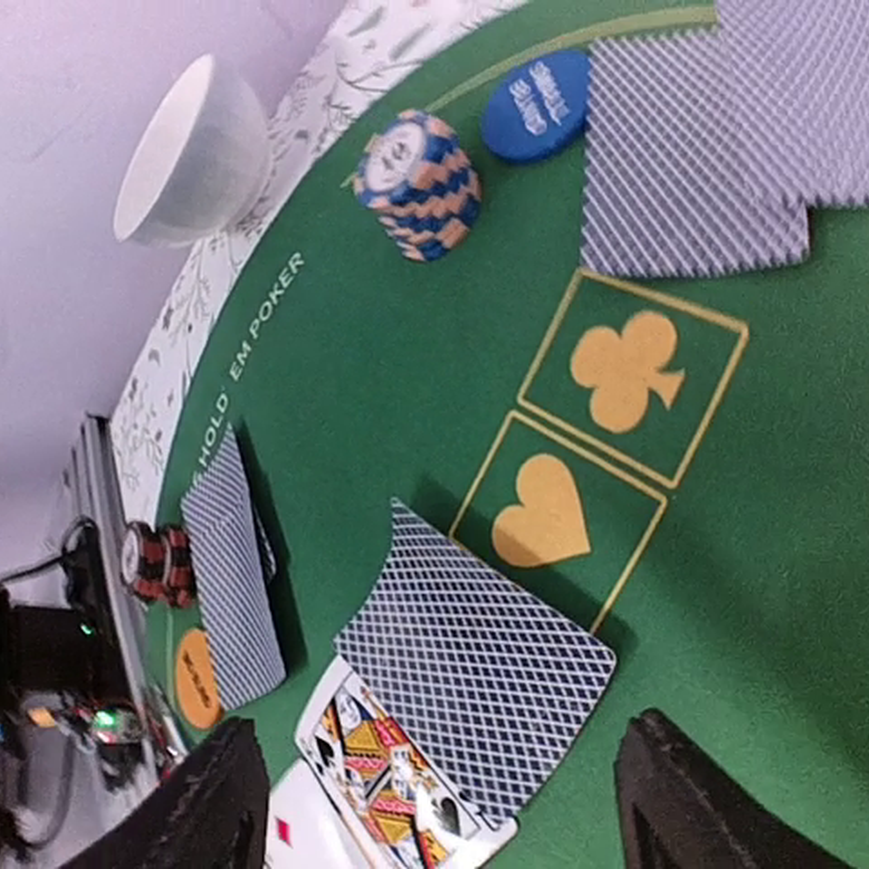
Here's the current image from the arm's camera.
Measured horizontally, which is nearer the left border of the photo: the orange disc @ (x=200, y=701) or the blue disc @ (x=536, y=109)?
the orange disc
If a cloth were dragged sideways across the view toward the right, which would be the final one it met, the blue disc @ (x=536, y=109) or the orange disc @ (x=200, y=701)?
the blue disc
